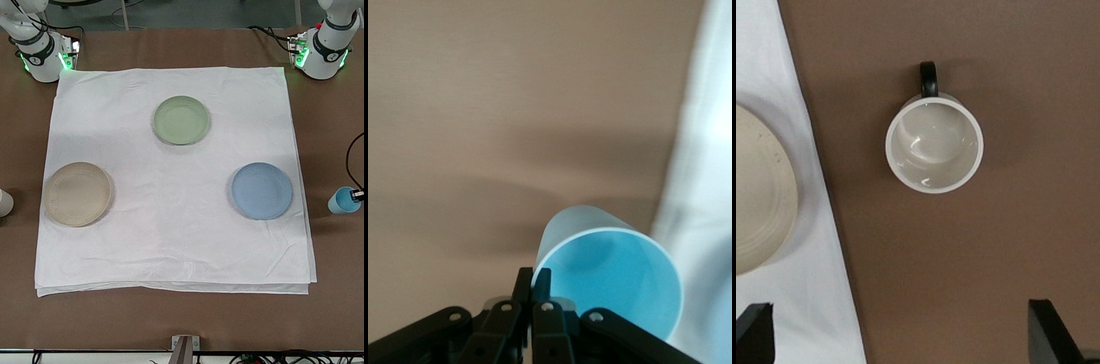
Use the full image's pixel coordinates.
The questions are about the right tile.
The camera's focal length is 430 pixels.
Tell me the sideways offset of the mug @ (934, 141) relative to the end effector. I need it in cm. 1.9 centimeters right.
How big a vertical shift, in the gripper's frame, aims the gripper at the mug @ (934, 141) in cm? 3.2 centimeters up.
Along the direction of approach, how far does the mug @ (934, 141) lie ahead of the tips in cm? 34.1 centimeters.
